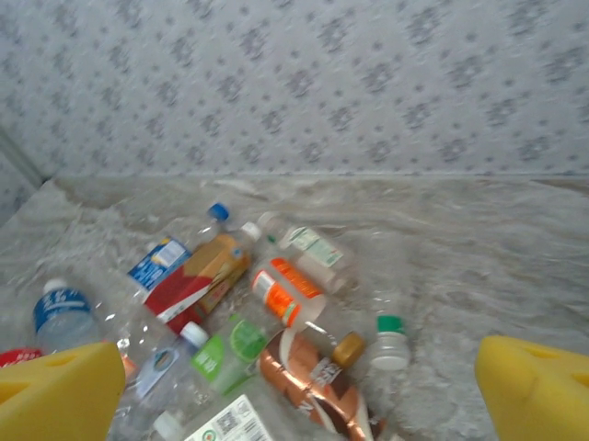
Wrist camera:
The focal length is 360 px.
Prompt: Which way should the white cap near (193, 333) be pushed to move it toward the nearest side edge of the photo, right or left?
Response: left

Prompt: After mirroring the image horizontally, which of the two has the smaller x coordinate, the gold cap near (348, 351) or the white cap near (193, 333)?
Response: the gold cap

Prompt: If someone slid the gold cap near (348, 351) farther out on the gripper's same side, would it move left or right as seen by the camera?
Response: right

